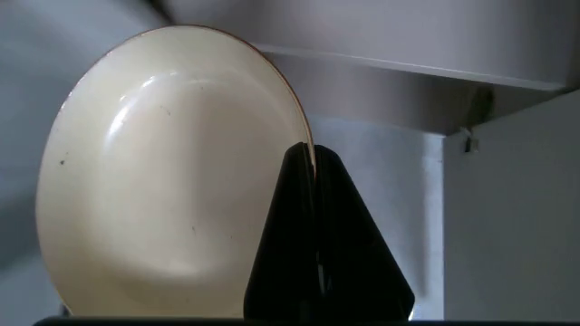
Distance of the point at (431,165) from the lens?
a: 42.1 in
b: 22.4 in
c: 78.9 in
b
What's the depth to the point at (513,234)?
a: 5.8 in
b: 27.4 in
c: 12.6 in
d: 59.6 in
c
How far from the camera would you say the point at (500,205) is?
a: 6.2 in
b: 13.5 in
b
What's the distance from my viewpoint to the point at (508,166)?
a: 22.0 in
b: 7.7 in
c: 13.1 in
c
